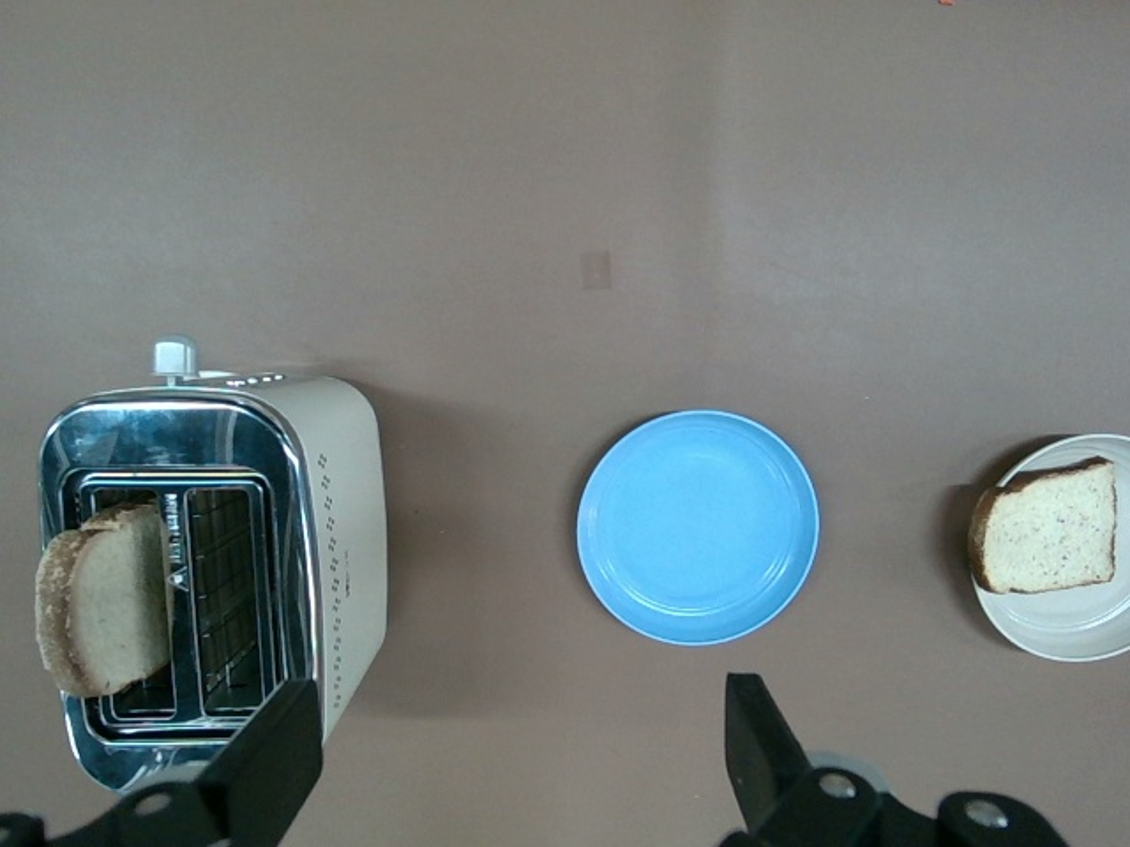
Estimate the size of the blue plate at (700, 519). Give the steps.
Real size ~ 19.8 cm
Edges: (578, 528), (818, 528)
Size in pixels = 818 - 578 = 240 px
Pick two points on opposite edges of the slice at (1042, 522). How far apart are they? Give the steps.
Real size ~ 10.1 cm
Edges: (1035, 472), (1053, 589)
Size in pixels = sqrt((1053 - 1035)**2 + (589 - 472)**2) = 118 px
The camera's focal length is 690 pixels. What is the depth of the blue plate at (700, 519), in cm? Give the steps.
Depth = focal length * real size / size in pixels = 690 * 19.8 / 240 = 56.9 cm
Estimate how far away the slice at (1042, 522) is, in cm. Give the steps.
Depth = focal length * real size / size in pixels = 690 * 10.1 / 118 = 59.1 cm
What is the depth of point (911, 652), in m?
0.600
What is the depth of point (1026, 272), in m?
0.557
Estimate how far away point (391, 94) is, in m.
0.525
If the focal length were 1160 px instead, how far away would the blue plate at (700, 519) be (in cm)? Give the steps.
Depth = focal length * real size / size in pixels = 1160 * 19.8 / 240 = 95.7 cm
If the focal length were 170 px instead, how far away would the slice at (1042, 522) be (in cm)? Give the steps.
Depth = focal length * real size / size in pixels = 170 * 10.1 / 118 = 14.6 cm
